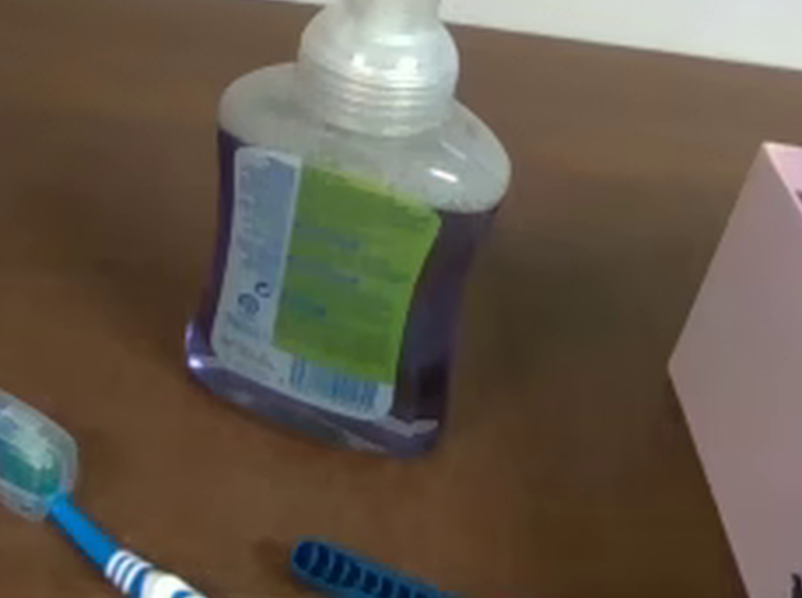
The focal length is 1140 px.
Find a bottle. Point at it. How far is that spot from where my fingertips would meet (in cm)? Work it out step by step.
Where the fingertips would meet: pixel (263, 533), depth ≈ 9.5 cm
Bottle: pixel (365, 169), depth ≈ 29.1 cm
Ahead = object depth − fingertip depth = 29.1 − 9.5 = 19.6 cm
Right of the fingertips ≈ 2.4 cm
Down from the fingertips ≈ -2.4 cm
Straight-line distance = √(ahead² + right² + down²) = √(19.6² + 2.4² + (-2.4)²) = 19.9 cm
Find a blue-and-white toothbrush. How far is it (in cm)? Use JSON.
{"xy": [8, 442], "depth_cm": 30.1}
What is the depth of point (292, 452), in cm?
33.7
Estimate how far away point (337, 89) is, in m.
0.292
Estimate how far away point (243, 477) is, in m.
0.326
